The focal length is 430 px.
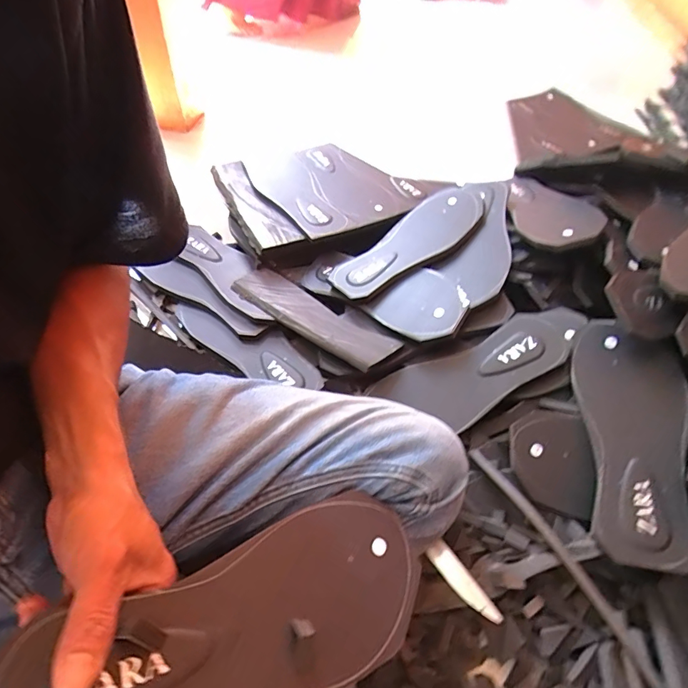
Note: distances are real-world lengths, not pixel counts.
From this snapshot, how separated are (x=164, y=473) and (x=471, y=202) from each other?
539 millimetres

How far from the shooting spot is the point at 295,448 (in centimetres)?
36.4

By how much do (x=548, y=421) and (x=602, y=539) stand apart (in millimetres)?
119

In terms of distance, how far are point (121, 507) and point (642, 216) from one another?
667 mm

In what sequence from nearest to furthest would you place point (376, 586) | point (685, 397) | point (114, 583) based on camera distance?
point (114, 583), point (376, 586), point (685, 397)

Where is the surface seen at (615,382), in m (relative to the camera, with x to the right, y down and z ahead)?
(0.295, 0.042, 0.471)

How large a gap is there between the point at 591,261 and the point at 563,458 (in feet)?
0.791

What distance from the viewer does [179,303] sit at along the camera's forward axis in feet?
2.040

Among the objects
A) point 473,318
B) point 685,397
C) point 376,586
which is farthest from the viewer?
point 473,318

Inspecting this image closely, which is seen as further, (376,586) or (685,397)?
(685,397)

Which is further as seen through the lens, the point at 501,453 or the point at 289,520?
the point at 501,453

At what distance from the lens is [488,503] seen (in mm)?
448

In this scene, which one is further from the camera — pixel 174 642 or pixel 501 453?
pixel 501 453

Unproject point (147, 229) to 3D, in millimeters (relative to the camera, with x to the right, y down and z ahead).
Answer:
(-145, -84, 321)

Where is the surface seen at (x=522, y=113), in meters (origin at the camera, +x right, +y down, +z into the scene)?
(0.397, -0.512, 0.964)

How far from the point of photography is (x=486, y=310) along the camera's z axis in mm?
536

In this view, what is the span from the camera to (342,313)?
0.592 meters

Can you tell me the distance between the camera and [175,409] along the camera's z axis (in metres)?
0.387

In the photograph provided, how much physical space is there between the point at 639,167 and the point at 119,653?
0.759m

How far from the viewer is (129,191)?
0.301 m

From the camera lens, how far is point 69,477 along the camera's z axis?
0.273m

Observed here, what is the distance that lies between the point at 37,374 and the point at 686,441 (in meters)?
0.560

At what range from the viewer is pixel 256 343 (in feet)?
1.889
